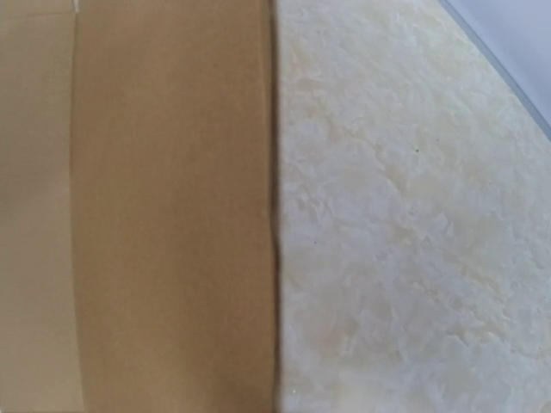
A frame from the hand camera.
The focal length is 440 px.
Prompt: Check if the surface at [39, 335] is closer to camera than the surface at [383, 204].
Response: yes

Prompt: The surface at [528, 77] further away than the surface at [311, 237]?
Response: yes

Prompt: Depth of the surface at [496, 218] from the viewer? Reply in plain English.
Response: In camera coordinates, the surface at [496, 218] has a depth of 396mm.

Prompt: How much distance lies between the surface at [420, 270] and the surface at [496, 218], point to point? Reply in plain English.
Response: The real-world distance between the surface at [420, 270] and the surface at [496, 218] is approximately 109mm.

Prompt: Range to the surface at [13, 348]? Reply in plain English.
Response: The surface at [13, 348] has a depth from the camera of 236mm.

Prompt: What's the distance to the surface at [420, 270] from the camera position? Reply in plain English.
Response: In this image, the depth of the surface at [420, 270] is roughly 355mm.

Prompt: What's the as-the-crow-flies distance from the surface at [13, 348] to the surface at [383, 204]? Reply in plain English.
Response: The vector from the surface at [13, 348] to the surface at [383, 204] has a length of 292mm.

